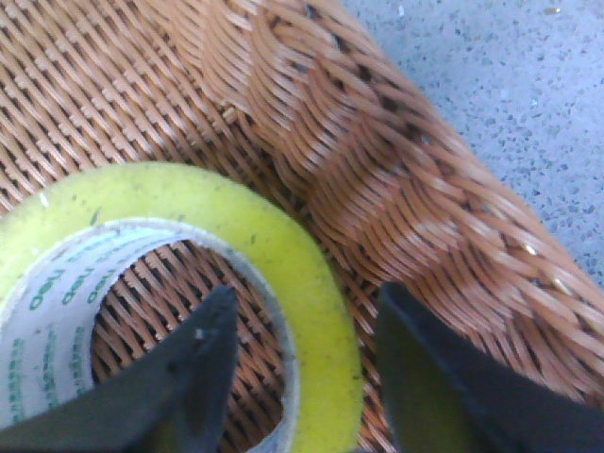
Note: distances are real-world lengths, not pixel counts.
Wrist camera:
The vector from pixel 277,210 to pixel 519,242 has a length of 2.2 inches.
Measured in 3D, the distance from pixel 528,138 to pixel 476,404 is 5.3 inches.
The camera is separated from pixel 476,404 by 2.4 inches.
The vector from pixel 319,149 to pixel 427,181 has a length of 1.5 inches.
